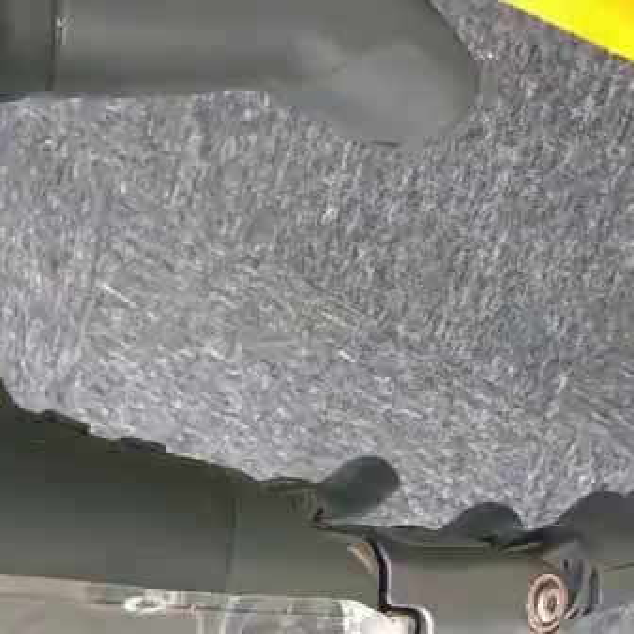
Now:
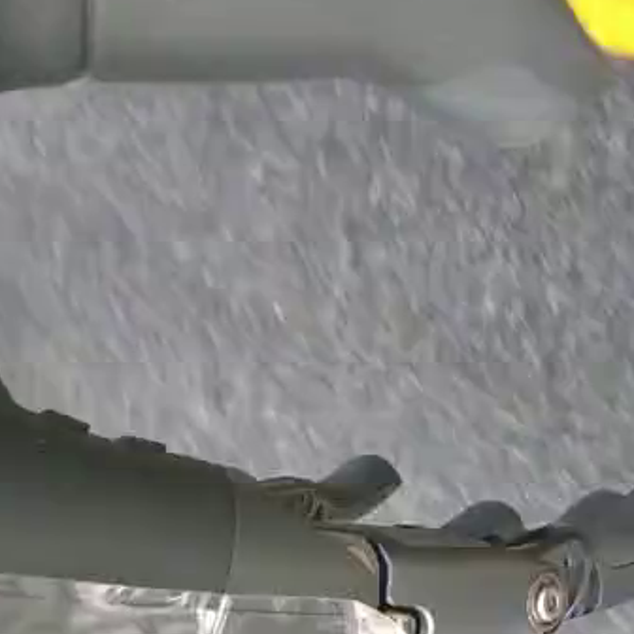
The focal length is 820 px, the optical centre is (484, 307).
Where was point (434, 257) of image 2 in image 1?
[283, 158]
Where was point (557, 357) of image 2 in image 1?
[389, 269]
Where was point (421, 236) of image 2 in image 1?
[272, 136]
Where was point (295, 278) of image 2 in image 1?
[141, 157]
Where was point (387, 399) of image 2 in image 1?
[225, 287]
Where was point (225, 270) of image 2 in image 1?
[69, 139]
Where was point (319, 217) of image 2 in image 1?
[171, 101]
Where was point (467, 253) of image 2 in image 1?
[314, 159]
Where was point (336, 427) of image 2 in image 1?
[173, 308]
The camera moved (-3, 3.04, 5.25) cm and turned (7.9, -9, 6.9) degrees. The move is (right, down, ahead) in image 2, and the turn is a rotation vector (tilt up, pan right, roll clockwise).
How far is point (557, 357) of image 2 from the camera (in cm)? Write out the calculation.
In image 1: (389, 269)
Lens distortion: small
With the camera's turn undone = (389, 269) rotated by (-7.9, 9, -6.9) degrees = (521, 386)
Parallax in x = 521 − 557 = -36 px
Pixels from centre = 521 − 484 = 37 px
Depth = (focal length × move right − pixels from centre × move ahead) ÷ parallax = (820 × (-3) − 37 × 5.25) ÷ (-36) = (-2460 − 194.25) ÷ (-36) = -2654.25 ÷ (-36) = 73.7 cm
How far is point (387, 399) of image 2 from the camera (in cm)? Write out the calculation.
In image 1: (225, 287)
Lens distortion: small
With the camera's turn undone = (225, 287) rotated by (-7.9, 9, -6.9) degrees = (366, 422)
Parallax in y = 422 − 399 = 23 px
Pixels from centre = 422 − 307 = 115 px
Depth = (focal length × move down − pixels from centre × move ahead) ÷ parallax = (820 × 3.04 − 115 × 5.25) ÷ 23 = (2492.8 − 603.75) ÷ 23 = 1889.05 ÷ 23 = 82.1 cm
